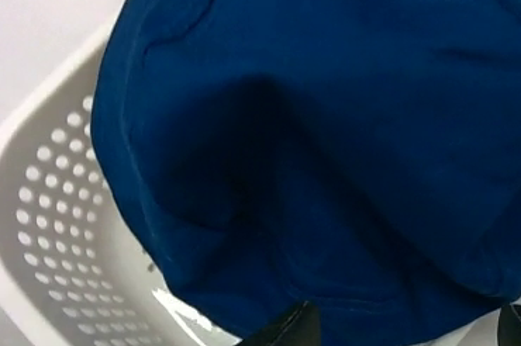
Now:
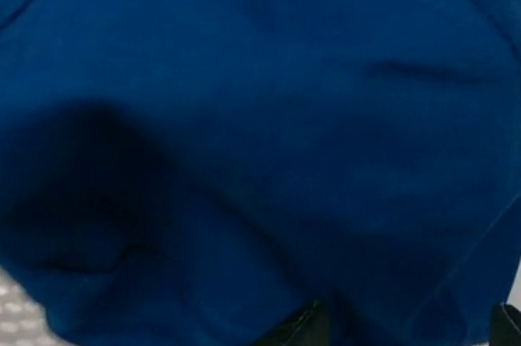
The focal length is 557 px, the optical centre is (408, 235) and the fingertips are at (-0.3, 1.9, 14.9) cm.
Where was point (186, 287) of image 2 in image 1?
[275, 249]
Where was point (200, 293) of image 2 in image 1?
[290, 249]
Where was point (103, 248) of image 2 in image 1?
[222, 209]
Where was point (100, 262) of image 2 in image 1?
[218, 222]
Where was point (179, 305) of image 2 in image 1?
[266, 266]
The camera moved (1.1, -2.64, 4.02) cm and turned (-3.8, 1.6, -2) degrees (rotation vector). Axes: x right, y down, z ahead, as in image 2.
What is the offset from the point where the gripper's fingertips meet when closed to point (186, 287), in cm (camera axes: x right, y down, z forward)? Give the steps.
In image 1: (275, 249)
Lens distortion: small
Corrected for the turn = (275, 249) rotated by (3.8, -1.6, 2) degrees = (259, 207)
Disparity in y = 207 − 287 = -80 px
Pixels from centre = 207 − 235 = -28 px
Depth = (focal length × move down − pixels from centre × move ahead) / disparity = (557 × (-2.64) − (-28) × 4.02) / (-80) = (-1470.48 − (-112.56)) / (-80) = -1357.92 / (-80) = 17.0 cm
Right of the camera = (x − centre x) × depth / focal length = (186 − 408) × 17.0 / 557 = -6.8 cm
Down from the camera = (y − centre y) × depth / focal length = (287 − 235) × 17.0 / 557 = 1.6 cm
From the fingertips = (right, down, depth) − fingertips = (-6.8, 1.6, 17.0) − (-0.3, 1.9, 14.9) = (-6.5, -0.3, 2.1) cm
Between the fingers? no
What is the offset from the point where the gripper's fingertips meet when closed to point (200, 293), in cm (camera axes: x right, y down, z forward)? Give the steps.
In image 1: (290, 249)
Lens distortion: small
Corrected for the turn = (290, 249) rotated by (3.8, -1.6, 2) degrees = (274, 208)
Disparity in y = 208 − 293 = -85 px
Pixels from centre = 208 − 235 = -27 px
Depth = (focal length × move down − pixels from centre × move ahead) / disparity = (557 × (-2.64) − (-27) × 4.02) / (-85) = (-1470.48 − (-108.54)) / (-85) = -1361.94 / (-85) = 16.0 cm
Right of the camera = (x − centre x) × depth / focal length = (200 − 408) × 16.0 / 557 = -6.0 cm
Down from the camera = (y − centre y) × depth / focal length = (293 − 235) × 16.0 / 557 = 1.7 cm
From the fingertips = (right, down, depth) − fingertips = (-6.0, 1.7, 16.0) − (-0.3, 1.9, 14.9) = (-5.7, -0.2, 1.1) cm
Between the fingers? no
